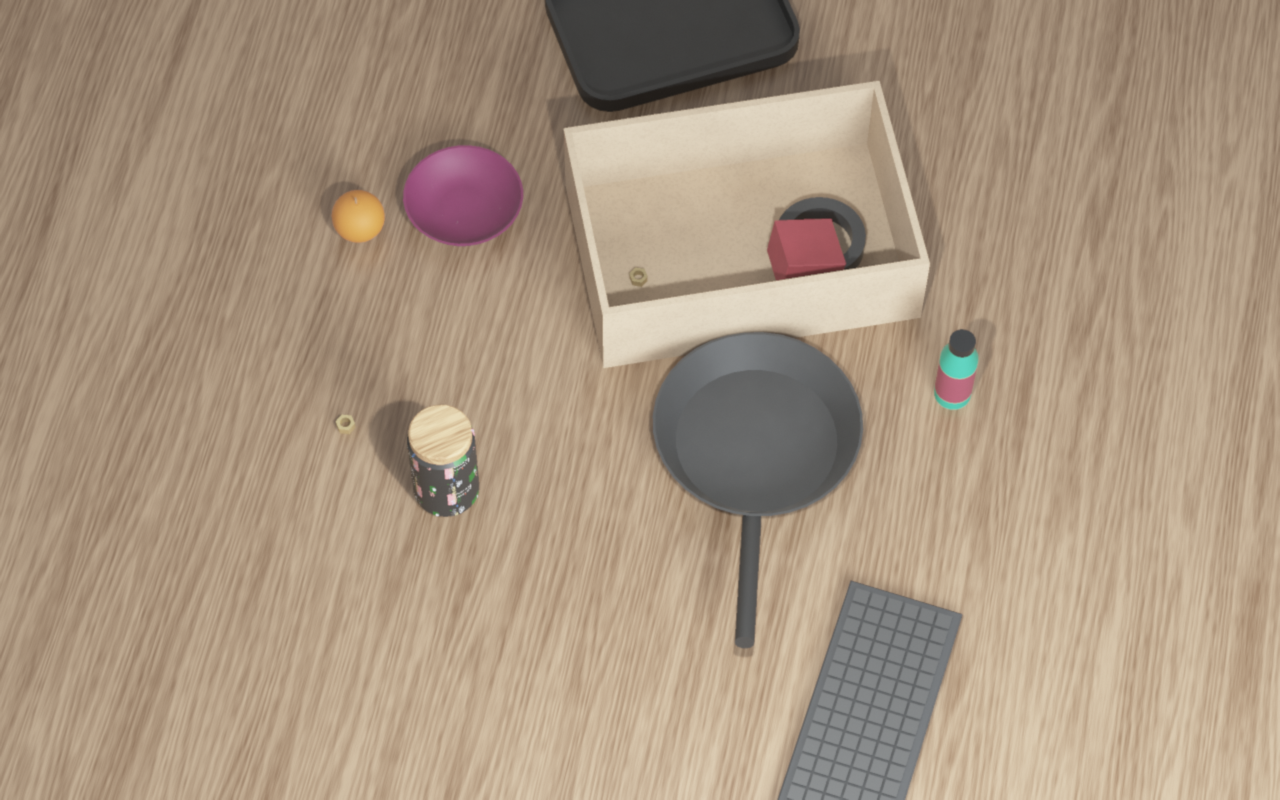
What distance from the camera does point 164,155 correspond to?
3.584 meters

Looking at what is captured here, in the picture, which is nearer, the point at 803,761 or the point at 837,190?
the point at 803,761

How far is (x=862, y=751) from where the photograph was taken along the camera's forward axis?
3186 millimetres

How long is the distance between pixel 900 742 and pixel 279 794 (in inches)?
26.50

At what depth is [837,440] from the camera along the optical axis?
11.115ft

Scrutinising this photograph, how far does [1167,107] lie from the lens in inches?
142.71

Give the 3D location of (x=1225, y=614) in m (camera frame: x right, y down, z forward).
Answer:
(0.653, 0.239, 3.287)

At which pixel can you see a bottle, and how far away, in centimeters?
(956, 370), 333.9 centimeters

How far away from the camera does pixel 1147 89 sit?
11.936 feet

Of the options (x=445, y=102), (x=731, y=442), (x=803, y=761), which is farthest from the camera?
(x=445, y=102)

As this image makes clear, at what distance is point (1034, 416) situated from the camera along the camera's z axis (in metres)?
3.410

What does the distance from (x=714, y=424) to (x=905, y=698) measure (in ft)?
1.325

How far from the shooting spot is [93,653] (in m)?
3.258

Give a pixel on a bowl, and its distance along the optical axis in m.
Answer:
[463, 195], 3.552 m

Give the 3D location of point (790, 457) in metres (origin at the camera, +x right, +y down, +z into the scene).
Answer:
(0.173, 0.066, 3.378)

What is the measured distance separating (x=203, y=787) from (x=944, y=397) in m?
0.949

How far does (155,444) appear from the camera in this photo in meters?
3.387

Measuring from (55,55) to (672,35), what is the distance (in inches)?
30.18

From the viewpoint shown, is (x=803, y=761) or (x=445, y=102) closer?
(x=803, y=761)
